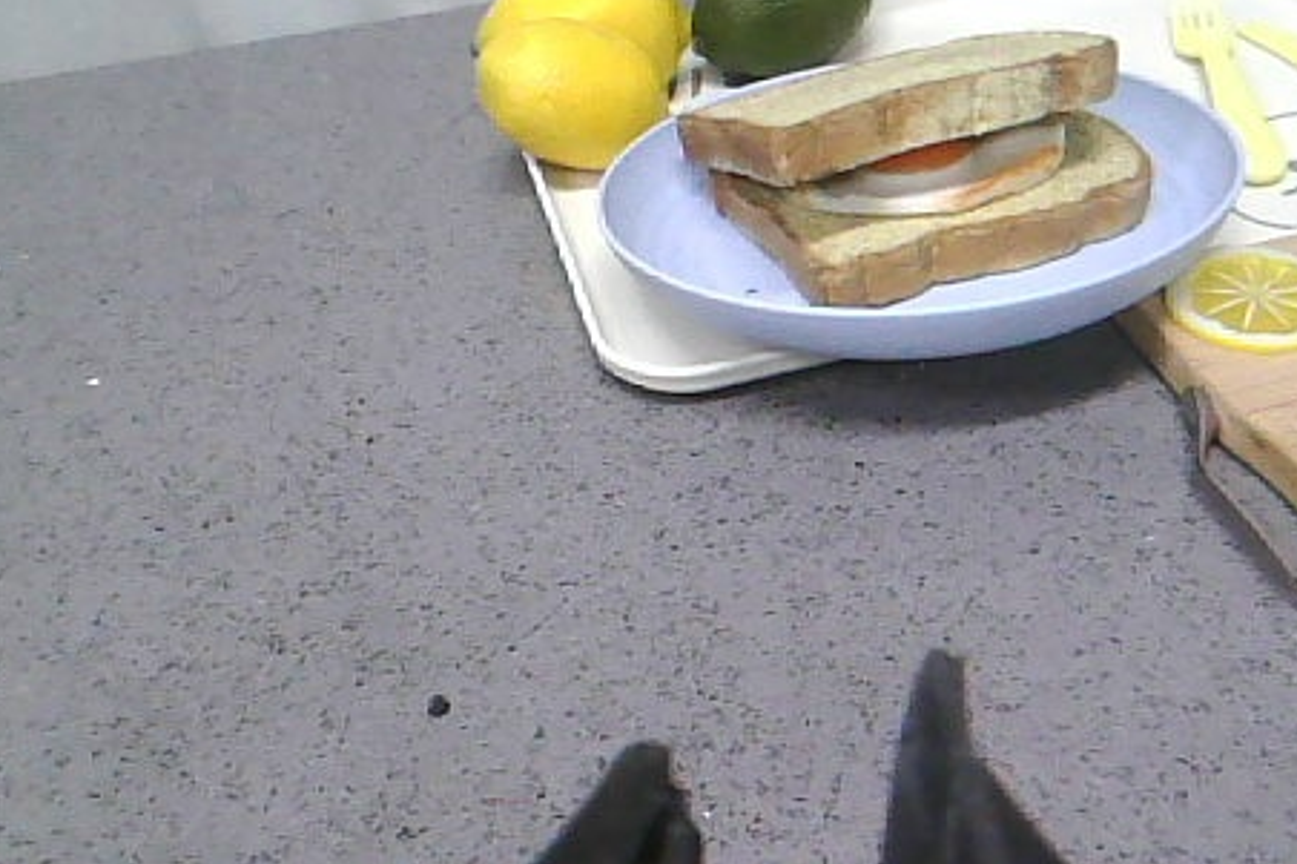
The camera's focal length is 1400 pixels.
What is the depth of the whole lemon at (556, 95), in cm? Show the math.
Actual size ~ 6.0 cm
Opposite edges: (508, 137), (623, 37)
Size in the image = sqrt((623 - 508)**2 + (137 - 37)**2) = 152 px
Distance from the camera = focal length * actual size / size in the image = 1400 * 6.0 / 152 = 55.3 cm
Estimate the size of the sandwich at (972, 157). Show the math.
Actual size ~ 14.6 cm
Opposite edges: (730, 218), (1111, 123)
Size in the image = sqrt((1111 - 730)**2 + (218 - 123)**2) = 393 px
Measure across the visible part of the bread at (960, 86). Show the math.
Actual size ~ 15.6 cm
Opposite edges: (689, 160), (1115, 45)
Size in the image = sqrt((1115 - 689)**2 + (160 - 45)**2) = 441 px
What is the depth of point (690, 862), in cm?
11.2
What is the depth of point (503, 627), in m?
0.398
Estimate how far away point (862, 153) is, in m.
0.444
